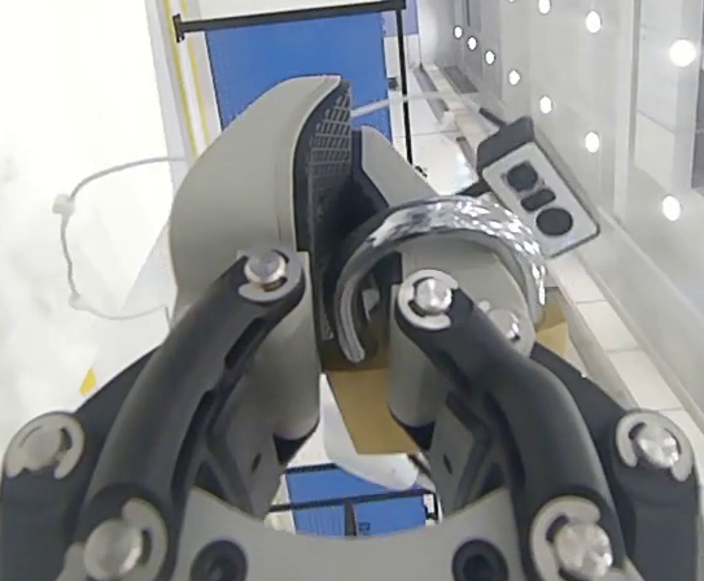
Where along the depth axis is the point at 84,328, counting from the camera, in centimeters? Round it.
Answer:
53 cm
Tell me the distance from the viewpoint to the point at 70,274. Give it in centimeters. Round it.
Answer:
48 cm
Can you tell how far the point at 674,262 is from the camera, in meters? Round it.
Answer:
8.83 m
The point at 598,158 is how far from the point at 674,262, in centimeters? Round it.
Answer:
191 cm
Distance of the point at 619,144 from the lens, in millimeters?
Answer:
8982 mm
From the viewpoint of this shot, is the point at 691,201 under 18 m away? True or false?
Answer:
true
